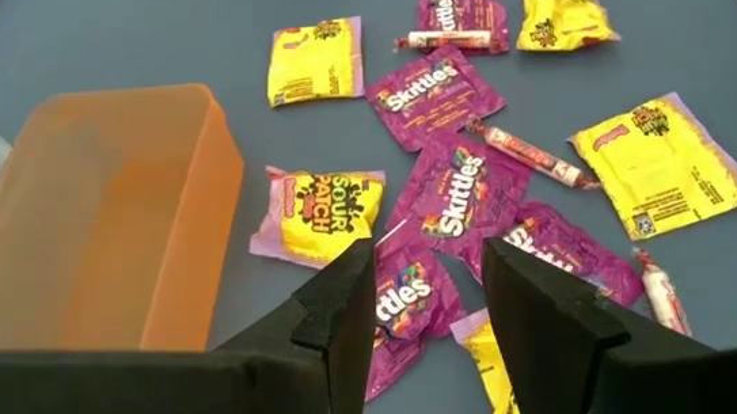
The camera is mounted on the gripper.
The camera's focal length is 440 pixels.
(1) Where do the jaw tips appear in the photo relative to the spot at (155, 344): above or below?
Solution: Above
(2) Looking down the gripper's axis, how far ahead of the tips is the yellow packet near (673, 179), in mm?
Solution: 151 mm
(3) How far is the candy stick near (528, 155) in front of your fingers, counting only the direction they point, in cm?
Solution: 17.5 cm
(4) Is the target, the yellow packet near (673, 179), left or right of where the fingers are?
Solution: Right
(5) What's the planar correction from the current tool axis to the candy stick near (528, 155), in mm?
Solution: Right by 80 mm; down by 20 mm
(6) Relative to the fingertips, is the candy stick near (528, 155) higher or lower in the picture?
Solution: Higher
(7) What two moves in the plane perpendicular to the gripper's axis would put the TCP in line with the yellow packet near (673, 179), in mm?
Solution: Right by 162 mm; down by 29 mm
